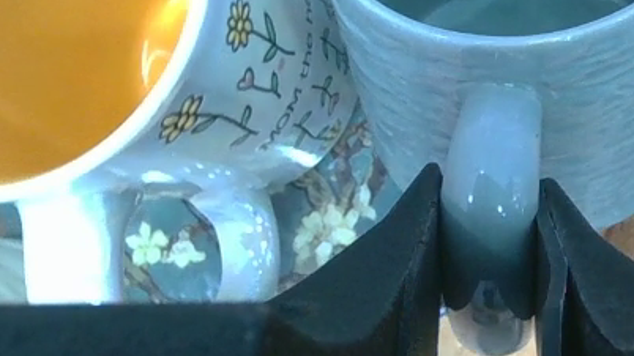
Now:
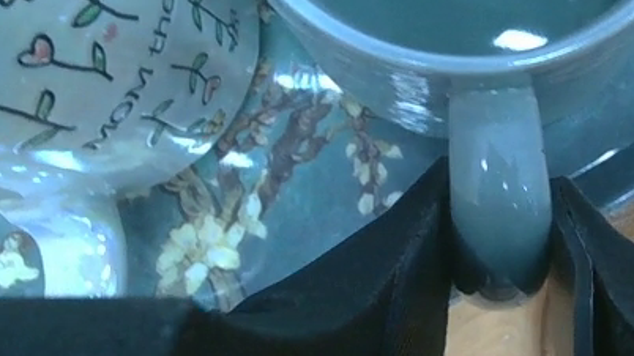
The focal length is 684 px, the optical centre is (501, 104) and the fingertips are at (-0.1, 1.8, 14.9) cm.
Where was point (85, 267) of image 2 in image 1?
[247, 241]
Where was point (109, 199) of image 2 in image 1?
[263, 191]
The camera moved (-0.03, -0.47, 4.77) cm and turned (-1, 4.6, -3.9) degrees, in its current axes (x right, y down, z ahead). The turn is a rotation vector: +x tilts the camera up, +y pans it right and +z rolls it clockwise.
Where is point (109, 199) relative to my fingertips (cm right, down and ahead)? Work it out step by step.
Same point in image 1: (263, 191)
Lens distortion: small
With the camera's turn undone = (263, 191) rotated by (1, -4.6, 3.9) degrees = (195, 163)
Parallax in x = 195 - 109 = 86 px
Pixels from centre = 195 - 501 = -306 px
Depth = (focal length × move right - pixels from centre × move ahead) / parallax = (684 × (-0.03) - (-306) × 4.77) / 86 = (-20.52 - (-1459.62)) / 86 = 1439.1 / 86 = 16.7 cm
Right of the camera = (x - centre x) × depth / focal length = (109 - 501) × 16.7 / 684 = -9.6 cm
Down from the camera = (y - centre y) × depth / focal length = (199 - 104) × 16.7 / 684 = 2.3 cm
From the fingertips = (right, down, depth) - fingertips = (-9.6, 2.3, 16.7) - (-0.1, 1.8, 14.9) = (-9.5, 0.5, 1.8) cm
Between the fingers? no
